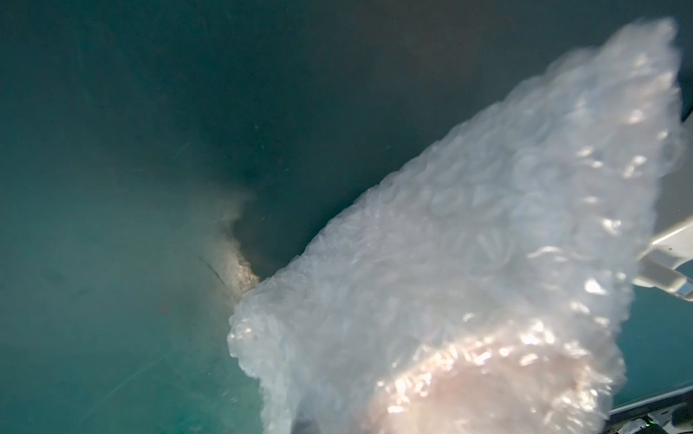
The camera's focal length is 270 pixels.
Is the distance from the camera to the point at (109, 85) smaller than the distance from the camera to the point at (645, 5)? Return a boolean.
True

please estimate depth for the point at (88, 308)
11.7 cm

does the point at (113, 427) sit closer to the lens than the point at (139, 73) does
Return a boolean.
False

what is distance of the point at (107, 21) to the camera
8.2 cm

What depth would a depth sensor at the camera report for the point at (324, 158)?
11.7 cm

